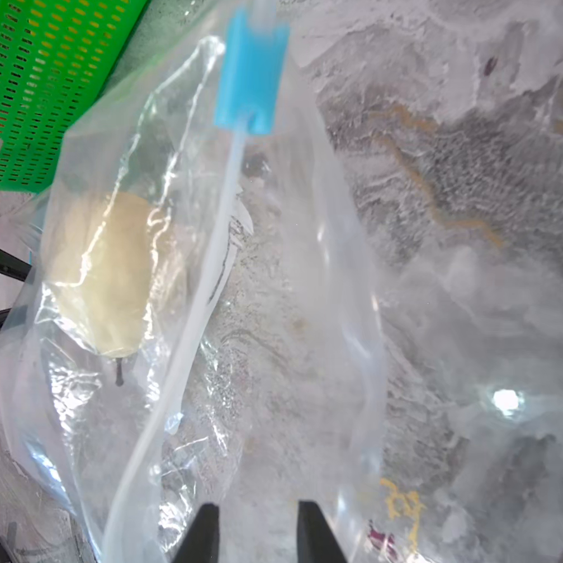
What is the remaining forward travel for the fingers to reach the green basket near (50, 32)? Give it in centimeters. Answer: 26.5
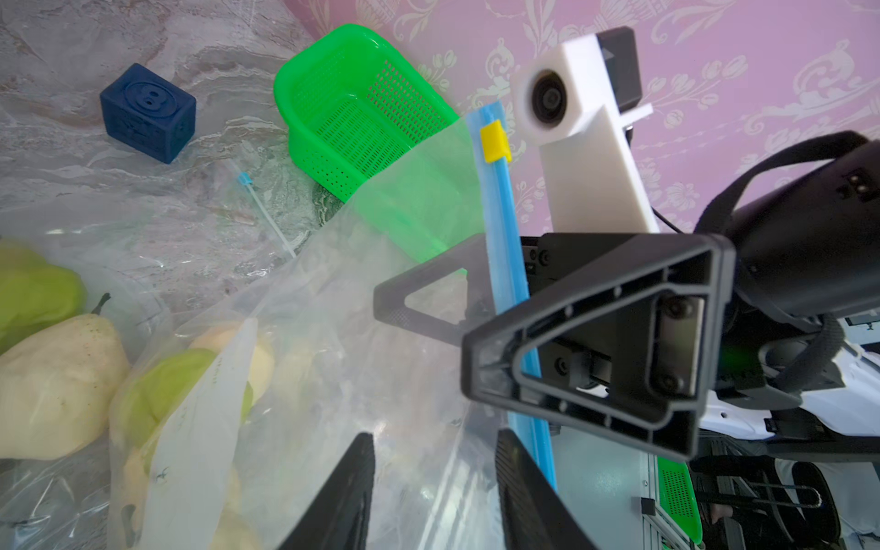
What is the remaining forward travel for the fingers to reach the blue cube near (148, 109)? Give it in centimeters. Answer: 26.9
